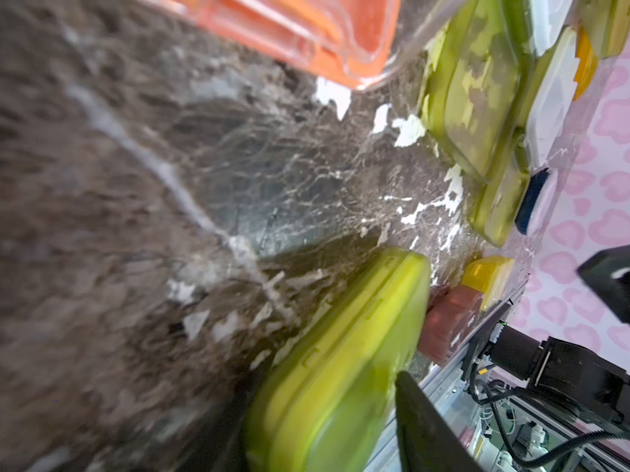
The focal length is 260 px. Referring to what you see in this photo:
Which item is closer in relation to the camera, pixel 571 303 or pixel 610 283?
pixel 610 283

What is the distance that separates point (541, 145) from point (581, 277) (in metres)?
0.128

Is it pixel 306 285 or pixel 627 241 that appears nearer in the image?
pixel 306 285

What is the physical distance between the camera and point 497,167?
17.9cm

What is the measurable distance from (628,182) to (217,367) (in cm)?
81.5

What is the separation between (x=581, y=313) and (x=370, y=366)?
79.3 cm

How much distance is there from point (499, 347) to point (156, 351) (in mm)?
481

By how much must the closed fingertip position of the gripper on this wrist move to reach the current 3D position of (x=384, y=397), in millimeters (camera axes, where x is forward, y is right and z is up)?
(7, 22, -9)

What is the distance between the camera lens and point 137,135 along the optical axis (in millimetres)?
52

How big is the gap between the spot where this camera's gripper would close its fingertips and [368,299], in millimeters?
32

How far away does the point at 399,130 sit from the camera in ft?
0.338

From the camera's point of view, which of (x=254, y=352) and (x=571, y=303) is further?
(x=571, y=303)

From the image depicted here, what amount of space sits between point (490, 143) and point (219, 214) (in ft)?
0.587

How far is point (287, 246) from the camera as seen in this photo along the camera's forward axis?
85 mm

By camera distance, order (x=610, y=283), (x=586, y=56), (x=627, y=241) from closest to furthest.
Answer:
(x=610, y=283) < (x=586, y=56) < (x=627, y=241)

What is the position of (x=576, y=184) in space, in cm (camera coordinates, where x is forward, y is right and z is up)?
(56.9, 59.6, 11.1)

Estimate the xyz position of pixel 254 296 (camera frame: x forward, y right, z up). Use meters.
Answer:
(0.083, -0.018, -0.018)

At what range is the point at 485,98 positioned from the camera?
0.468 feet

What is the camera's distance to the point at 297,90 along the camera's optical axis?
0.070 metres

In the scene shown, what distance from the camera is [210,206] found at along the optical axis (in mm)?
65

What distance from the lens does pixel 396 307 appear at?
98 millimetres

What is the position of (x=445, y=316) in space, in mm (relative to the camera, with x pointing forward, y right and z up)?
(186, 95, -54)

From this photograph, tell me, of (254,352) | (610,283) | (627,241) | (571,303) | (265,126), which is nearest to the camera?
(265,126)

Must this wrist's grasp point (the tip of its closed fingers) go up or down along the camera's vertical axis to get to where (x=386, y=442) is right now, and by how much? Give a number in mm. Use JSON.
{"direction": "down", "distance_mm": 125}

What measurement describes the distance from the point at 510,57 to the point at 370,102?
0.399ft

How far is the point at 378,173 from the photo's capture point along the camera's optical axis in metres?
0.103

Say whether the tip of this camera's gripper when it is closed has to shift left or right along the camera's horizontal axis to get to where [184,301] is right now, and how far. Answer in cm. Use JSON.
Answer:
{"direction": "left", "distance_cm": 3.8}
